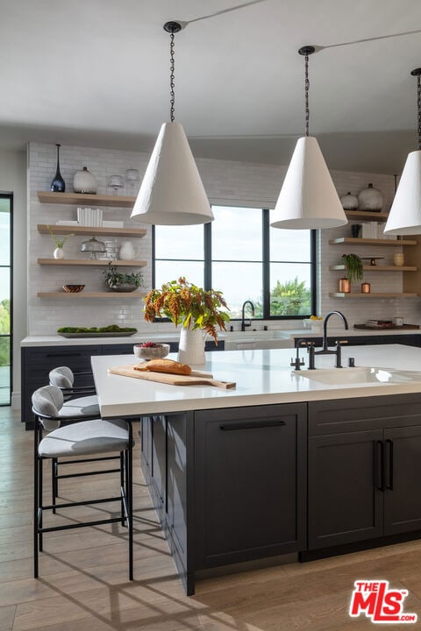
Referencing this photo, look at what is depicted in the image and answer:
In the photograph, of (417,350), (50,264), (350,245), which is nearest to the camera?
(417,350)

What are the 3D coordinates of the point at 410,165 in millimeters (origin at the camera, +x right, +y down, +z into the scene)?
(1255, -942, 2990)

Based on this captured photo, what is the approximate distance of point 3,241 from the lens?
5.87m

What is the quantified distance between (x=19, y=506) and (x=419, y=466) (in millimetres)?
2414

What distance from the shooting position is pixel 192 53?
3.55 m

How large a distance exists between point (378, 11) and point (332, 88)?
3.62 ft

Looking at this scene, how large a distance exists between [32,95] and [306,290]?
4.17 m

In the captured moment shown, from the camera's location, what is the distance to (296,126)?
4980mm

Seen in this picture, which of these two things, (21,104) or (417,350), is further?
(21,104)

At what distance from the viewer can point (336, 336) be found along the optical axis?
230 inches

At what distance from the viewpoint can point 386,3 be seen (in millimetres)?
2939

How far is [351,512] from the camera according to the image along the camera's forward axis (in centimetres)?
238

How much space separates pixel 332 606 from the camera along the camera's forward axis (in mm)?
2055

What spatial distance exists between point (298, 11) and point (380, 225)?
418 cm

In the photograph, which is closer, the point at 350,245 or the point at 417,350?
the point at 417,350

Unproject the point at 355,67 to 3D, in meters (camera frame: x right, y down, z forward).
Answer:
(1.14, -1.95, 3.74)

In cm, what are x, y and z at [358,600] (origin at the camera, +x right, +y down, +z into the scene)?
(65, 126, 210)

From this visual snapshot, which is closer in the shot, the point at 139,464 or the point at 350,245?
the point at 139,464

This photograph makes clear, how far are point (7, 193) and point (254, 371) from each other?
4418mm

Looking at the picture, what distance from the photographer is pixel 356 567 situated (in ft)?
7.69

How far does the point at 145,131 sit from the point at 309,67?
2024 millimetres

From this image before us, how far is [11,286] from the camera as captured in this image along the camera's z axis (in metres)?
5.86

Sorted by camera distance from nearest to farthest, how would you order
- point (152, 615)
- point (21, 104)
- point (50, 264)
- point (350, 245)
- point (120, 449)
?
point (152, 615), point (120, 449), point (21, 104), point (50, 264), point (350, 245)
